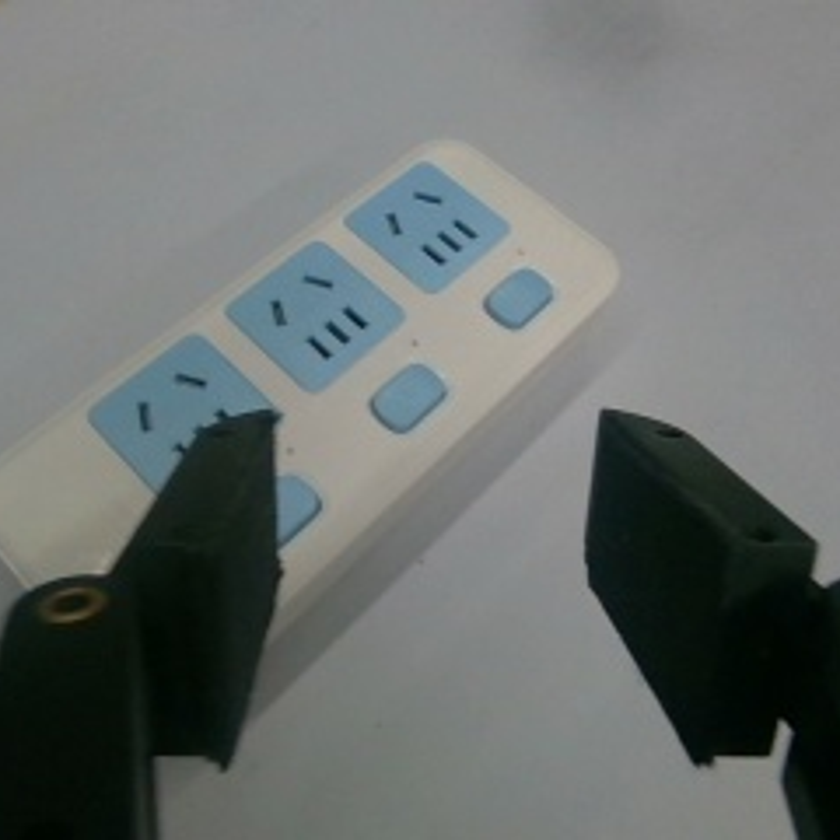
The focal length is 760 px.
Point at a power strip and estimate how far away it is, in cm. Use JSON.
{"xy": [397, 323], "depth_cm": 19.2}
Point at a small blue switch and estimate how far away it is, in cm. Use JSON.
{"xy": [411, 393], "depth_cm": 18.3}
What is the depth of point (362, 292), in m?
0.196
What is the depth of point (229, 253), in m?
0.235
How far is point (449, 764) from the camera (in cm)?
17.6
